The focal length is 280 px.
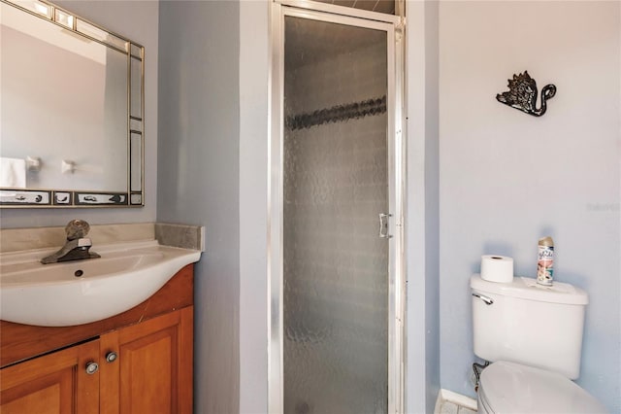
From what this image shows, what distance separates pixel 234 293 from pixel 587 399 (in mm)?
1290

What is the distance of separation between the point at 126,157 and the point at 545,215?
200 centimetres

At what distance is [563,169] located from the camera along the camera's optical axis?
51.4 inches

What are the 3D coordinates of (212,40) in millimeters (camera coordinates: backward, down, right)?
(-1156, -684, -401)

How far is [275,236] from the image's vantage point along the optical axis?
110 cm

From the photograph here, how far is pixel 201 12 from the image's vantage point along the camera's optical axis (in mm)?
1211

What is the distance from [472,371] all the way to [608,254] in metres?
0.85

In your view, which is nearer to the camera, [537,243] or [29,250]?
[29,250]

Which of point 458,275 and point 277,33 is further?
point 458,275

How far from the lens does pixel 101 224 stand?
1.25 meters

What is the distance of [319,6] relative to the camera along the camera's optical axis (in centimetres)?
116

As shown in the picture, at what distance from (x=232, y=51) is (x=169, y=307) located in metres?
1.03

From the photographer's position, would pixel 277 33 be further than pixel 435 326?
No

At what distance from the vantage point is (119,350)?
3.10 ft

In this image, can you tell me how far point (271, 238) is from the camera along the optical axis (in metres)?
1.09

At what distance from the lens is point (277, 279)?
1.10 meters

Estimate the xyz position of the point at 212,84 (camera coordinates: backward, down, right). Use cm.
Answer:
(-115, -50, -40)

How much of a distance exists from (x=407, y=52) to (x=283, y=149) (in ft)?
2.39

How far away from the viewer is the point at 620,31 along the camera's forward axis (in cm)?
121

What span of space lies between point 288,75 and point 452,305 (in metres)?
1.44

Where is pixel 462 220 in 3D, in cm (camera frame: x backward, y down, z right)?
(-152, 7, 82)
